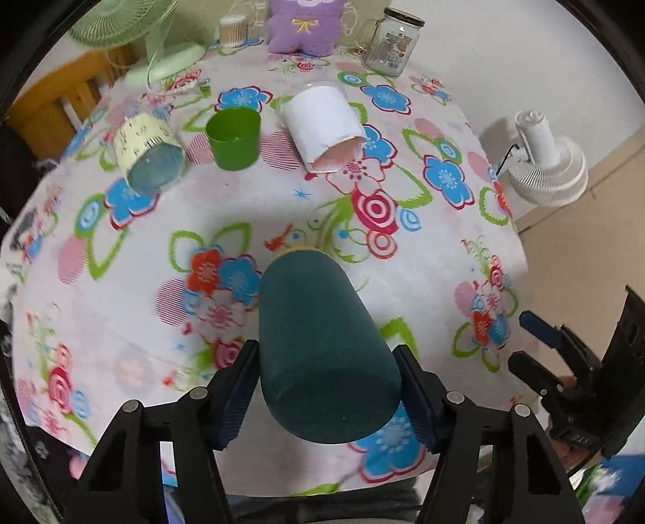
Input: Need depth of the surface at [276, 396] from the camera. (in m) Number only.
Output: 0.080
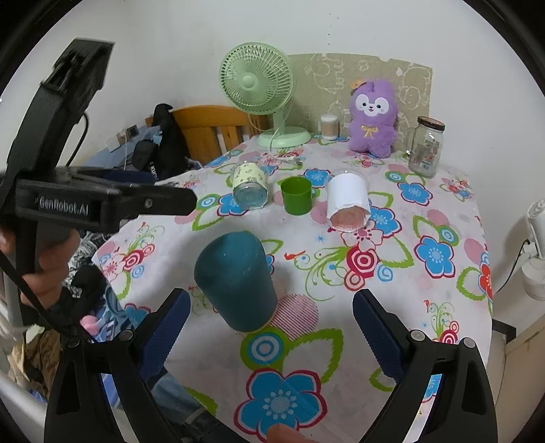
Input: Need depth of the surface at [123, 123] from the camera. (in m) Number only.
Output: 1.016
